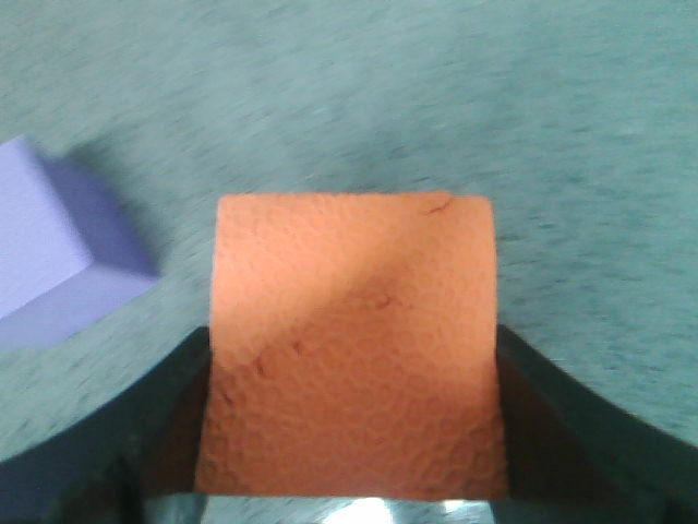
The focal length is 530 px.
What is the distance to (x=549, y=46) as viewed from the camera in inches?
9.96

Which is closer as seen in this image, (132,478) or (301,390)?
(132,478)

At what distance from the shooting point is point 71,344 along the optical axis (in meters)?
0.248

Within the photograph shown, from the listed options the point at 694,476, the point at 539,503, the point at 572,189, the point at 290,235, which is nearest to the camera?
the point at 694,476

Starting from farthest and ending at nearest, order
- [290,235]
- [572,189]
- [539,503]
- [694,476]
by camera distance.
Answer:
[572,189] > [290,235] > [539,503] > [694,476]

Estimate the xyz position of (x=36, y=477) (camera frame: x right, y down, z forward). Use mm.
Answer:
(-37, 28, 63)

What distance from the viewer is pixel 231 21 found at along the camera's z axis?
0.888 feet

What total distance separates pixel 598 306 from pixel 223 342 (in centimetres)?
18.2

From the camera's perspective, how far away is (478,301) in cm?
10.6

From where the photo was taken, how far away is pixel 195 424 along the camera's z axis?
9.5 cm

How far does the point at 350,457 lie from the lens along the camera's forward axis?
0.318 feet

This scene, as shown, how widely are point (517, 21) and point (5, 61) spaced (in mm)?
258

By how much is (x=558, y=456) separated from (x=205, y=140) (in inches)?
8.74

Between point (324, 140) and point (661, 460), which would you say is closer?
point (661, 460)

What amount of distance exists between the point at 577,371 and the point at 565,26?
6.22 inches

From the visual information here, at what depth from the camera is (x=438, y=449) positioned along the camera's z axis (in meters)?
0.097

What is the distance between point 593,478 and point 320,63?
9.05 inches

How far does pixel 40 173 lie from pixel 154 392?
149 millimetres

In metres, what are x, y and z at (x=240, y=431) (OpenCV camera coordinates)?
(-0.020, 0.035, 0.098)

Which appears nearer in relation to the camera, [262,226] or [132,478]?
[132,478]

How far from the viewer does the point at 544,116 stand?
0.247 meters

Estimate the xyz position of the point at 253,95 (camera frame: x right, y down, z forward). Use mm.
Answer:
(-47, -70, 262)

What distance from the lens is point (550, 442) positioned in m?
0.081
